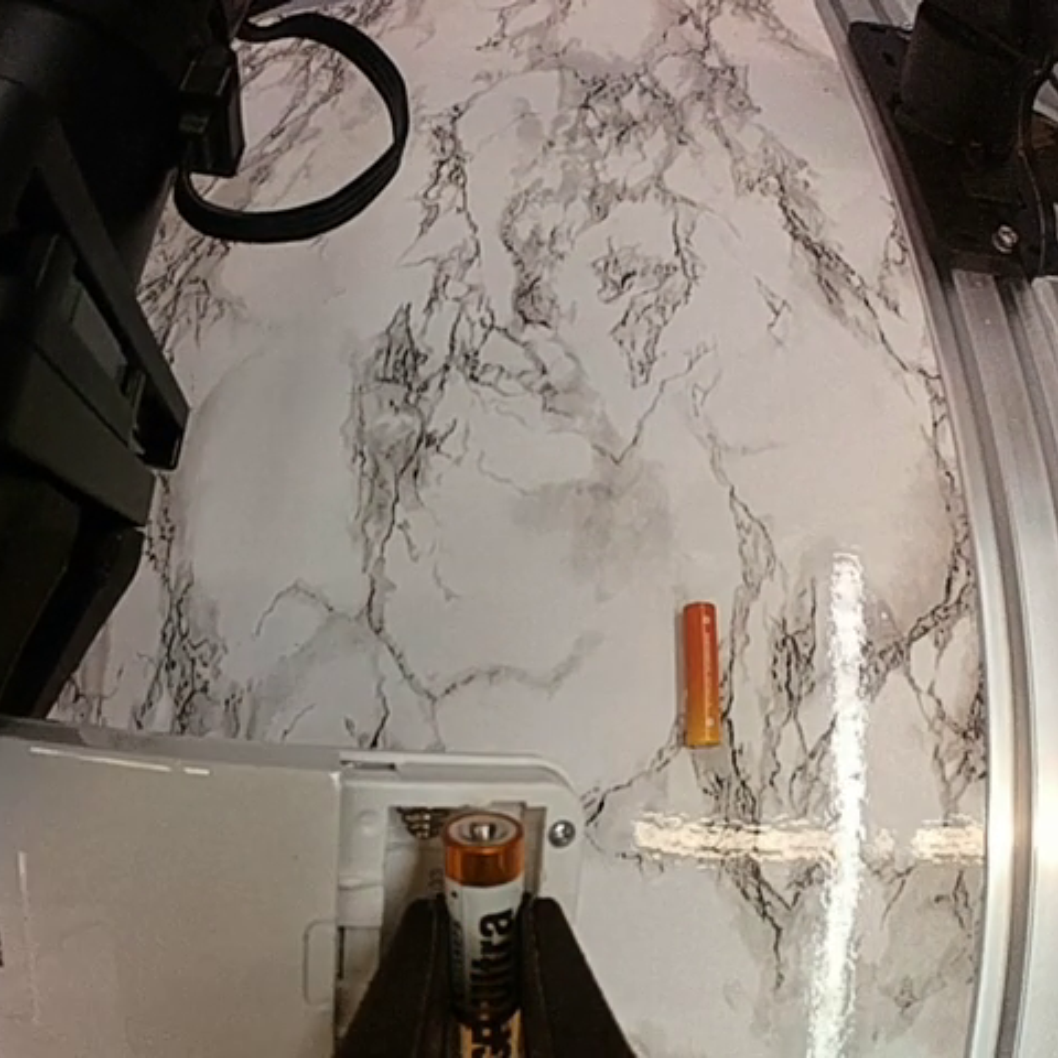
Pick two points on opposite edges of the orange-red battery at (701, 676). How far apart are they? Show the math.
True size ≈ 4.3 cm
Edge pixels: (700, 602), (702, 746)
Size in pixels = √((702 − 700)² + (746 − 602)²) = 144 px
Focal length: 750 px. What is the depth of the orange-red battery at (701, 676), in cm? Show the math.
Distance from the camera = focal length × true size / size in pixels = 750 × 4.3 / 144 = 22.4 cm
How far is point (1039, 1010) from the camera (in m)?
0.154
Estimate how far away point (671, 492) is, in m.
0.241
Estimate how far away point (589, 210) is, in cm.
29.7
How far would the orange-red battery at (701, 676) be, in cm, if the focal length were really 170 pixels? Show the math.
Distance from the camera = focal length × true size / size in pixels = 170 × 4.3 / 144 = 5.1 cm
